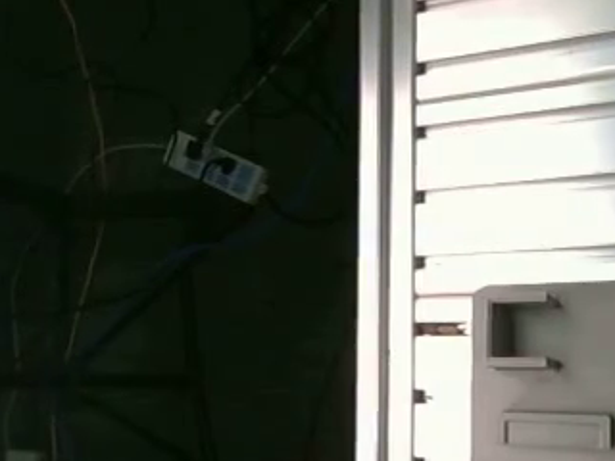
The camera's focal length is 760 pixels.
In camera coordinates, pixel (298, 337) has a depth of 126 cm.
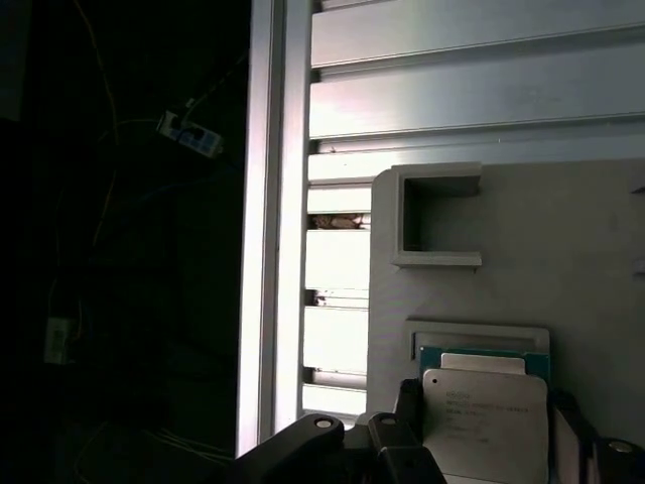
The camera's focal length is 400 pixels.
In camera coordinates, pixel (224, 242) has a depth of 116 cm.
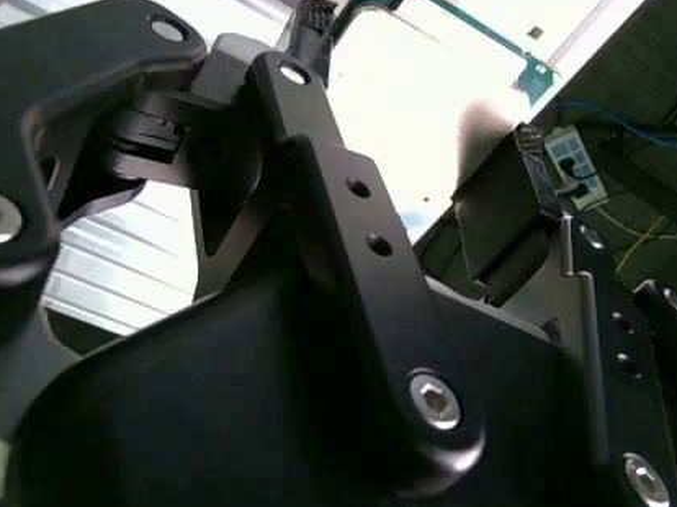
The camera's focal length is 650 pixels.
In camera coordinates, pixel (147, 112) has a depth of 11 cm.
